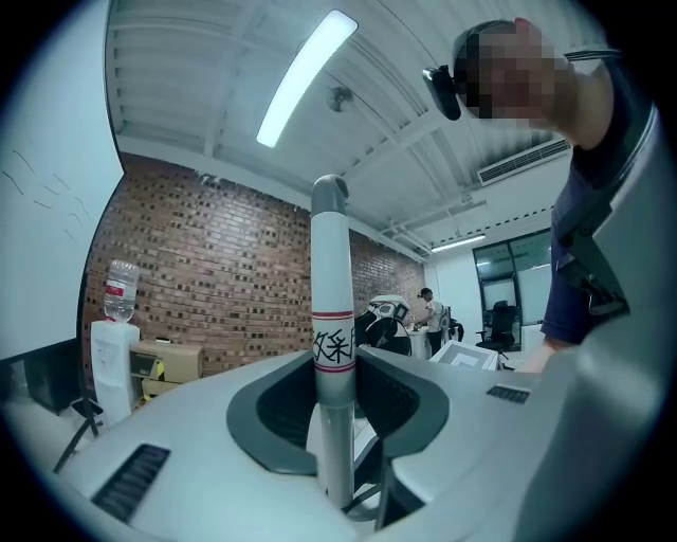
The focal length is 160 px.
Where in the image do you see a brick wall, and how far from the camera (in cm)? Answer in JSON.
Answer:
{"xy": [212, 286], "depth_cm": 123.2}

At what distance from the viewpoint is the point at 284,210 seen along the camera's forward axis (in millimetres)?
1850

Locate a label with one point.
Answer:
[331,343]

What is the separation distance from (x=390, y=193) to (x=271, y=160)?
1723 mm

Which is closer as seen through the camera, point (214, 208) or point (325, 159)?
point (214, 208)

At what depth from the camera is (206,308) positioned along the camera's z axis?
116.4 cm

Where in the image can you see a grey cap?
(329, 194)

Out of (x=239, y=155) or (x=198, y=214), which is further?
(x=239, y=155)

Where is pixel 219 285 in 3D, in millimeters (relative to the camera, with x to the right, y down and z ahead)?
(-1058, 163, 1274)

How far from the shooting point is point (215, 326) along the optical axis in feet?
3.864

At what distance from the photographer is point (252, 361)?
1304 mm

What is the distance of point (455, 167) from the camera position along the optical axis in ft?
5.176

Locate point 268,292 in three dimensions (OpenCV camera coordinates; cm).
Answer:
(-68.7, 25.9, 156.0)

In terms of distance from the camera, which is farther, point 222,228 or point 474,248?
point 474,248

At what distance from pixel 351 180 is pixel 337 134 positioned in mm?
573

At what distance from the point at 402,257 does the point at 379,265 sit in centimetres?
101.3

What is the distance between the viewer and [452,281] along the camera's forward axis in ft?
11.008

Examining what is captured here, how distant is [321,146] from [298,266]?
141.7 centimetres

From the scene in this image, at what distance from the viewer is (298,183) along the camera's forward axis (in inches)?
80.00

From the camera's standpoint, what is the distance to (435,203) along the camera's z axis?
227.9cm

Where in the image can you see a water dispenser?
(109, 365)
